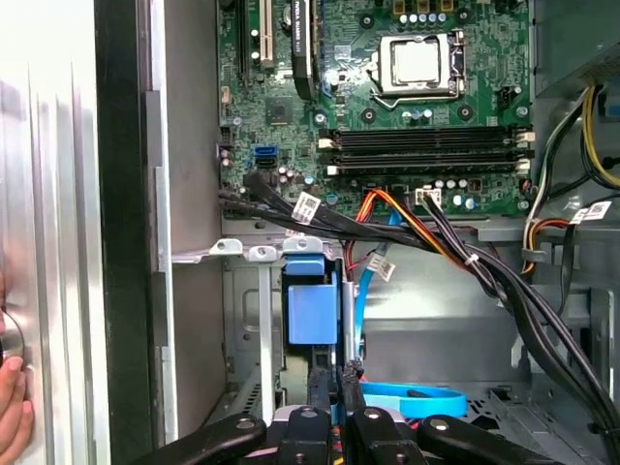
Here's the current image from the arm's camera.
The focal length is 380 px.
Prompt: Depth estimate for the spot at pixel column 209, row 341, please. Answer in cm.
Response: 28.2 cm

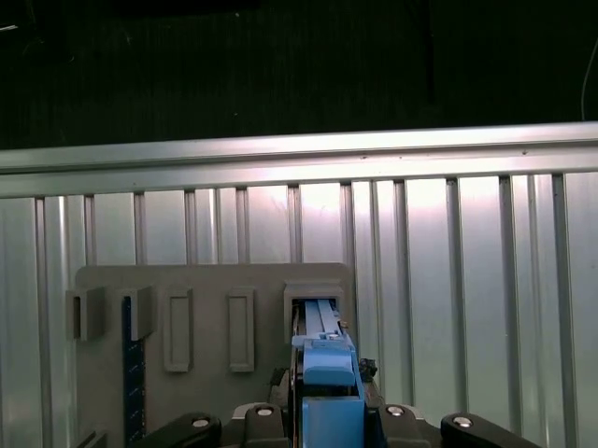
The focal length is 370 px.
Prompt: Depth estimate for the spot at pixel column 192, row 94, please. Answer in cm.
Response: 110.0 cm

